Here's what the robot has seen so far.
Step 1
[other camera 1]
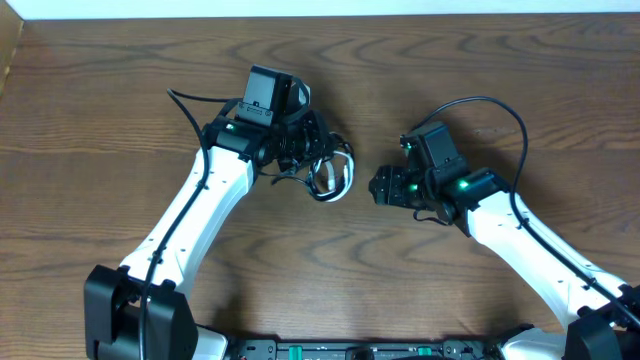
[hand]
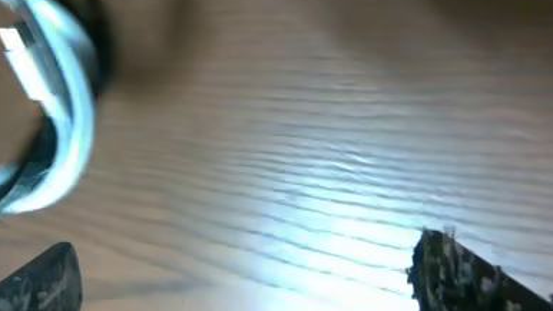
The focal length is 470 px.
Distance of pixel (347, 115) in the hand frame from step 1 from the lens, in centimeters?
17.6 centimetres
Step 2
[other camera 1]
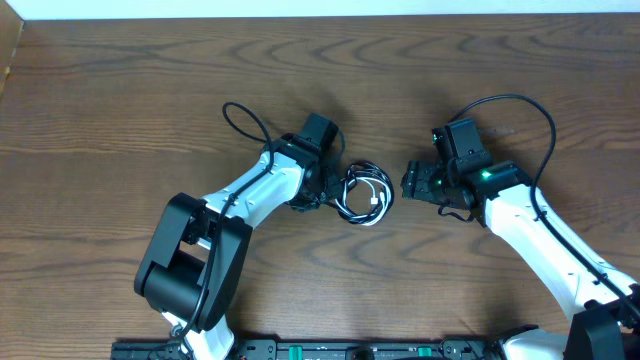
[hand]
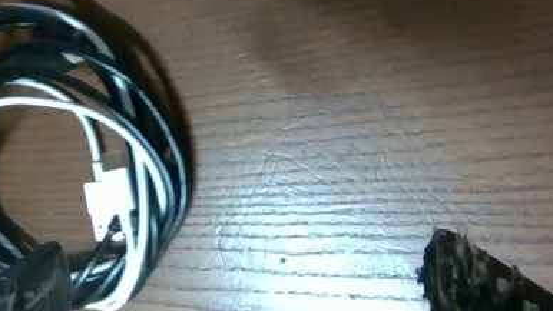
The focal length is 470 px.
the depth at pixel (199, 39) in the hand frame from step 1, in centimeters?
19.0 centimetres
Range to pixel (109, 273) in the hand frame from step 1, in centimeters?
23.5 centimetres
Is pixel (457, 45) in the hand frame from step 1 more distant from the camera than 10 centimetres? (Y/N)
Y
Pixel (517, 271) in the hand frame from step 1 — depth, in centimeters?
16.8 centimetres
